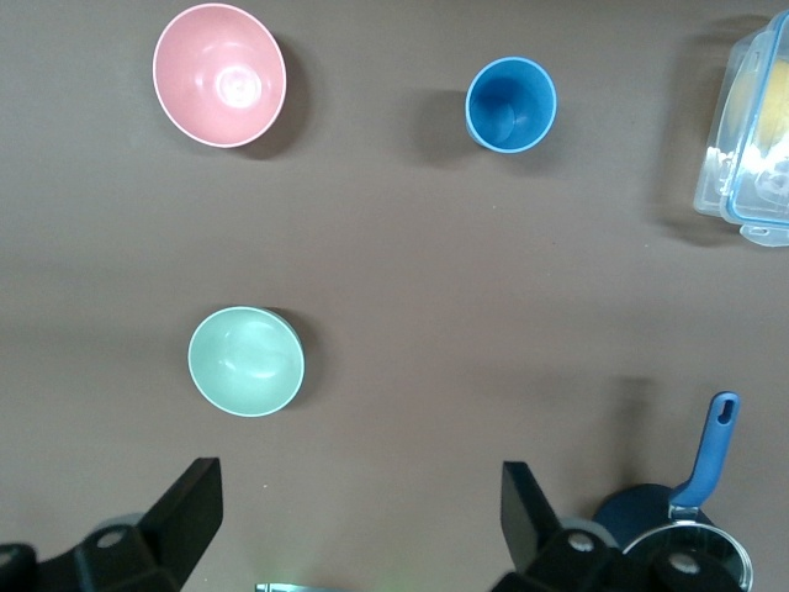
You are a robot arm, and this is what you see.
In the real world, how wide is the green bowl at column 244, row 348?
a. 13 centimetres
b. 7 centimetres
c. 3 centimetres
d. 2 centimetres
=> a
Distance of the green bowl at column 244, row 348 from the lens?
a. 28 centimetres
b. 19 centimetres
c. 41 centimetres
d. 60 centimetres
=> d
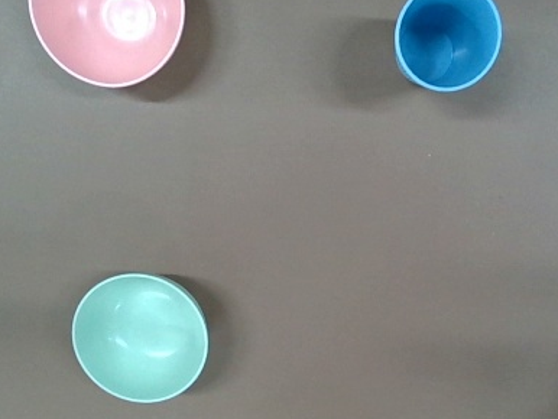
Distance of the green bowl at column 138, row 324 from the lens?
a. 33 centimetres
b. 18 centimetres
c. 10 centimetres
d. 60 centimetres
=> d
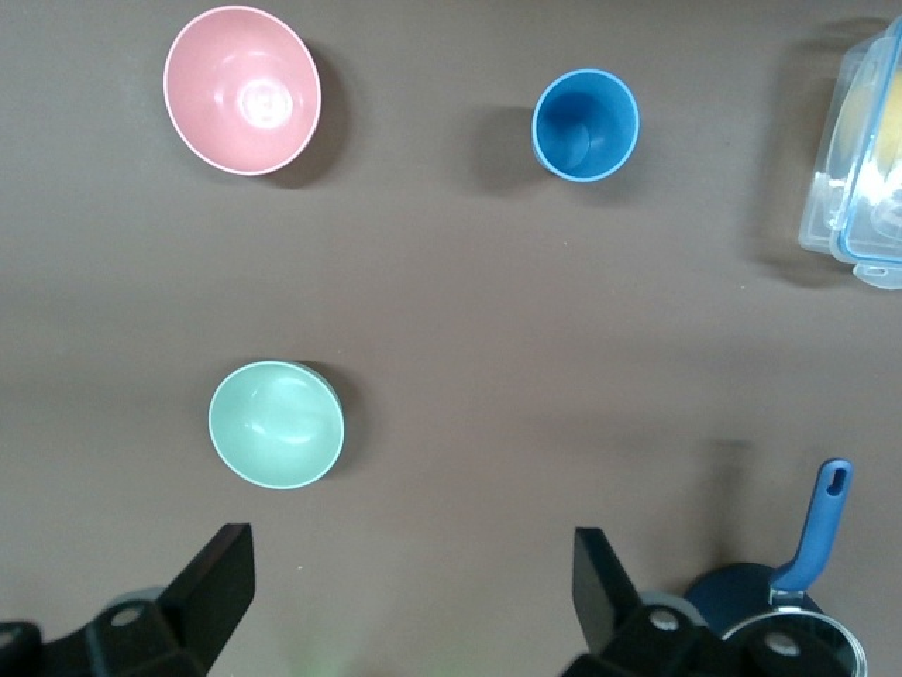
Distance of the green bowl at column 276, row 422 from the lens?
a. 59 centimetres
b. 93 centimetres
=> a
